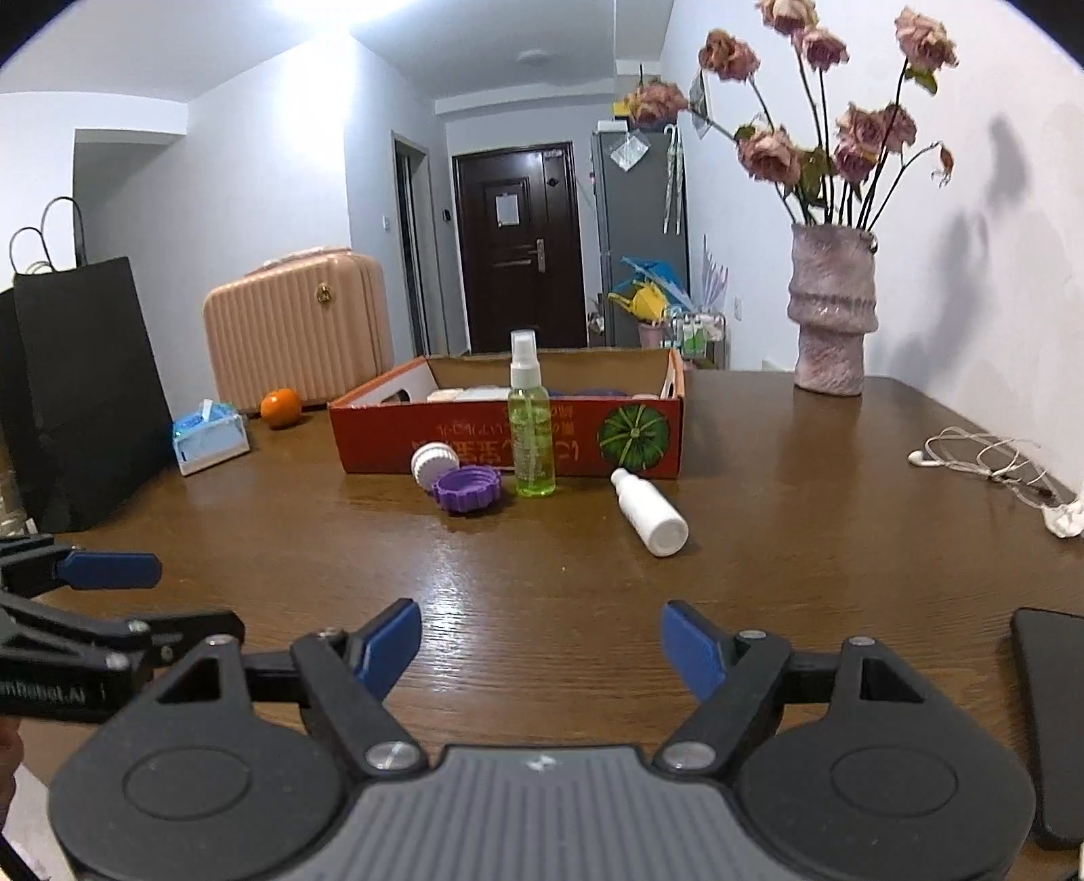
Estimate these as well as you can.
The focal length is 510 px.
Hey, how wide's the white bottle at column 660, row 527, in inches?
1.1 inches
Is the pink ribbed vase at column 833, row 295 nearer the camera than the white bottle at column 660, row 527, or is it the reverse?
the white bottle
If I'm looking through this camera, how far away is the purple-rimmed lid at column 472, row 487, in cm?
40.2 centimetres
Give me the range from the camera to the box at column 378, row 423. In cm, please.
45.2 centimetres
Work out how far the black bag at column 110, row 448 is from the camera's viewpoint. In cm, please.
47.7 centimetres
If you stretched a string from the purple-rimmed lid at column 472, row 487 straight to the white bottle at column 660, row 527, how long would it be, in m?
0.163 metres
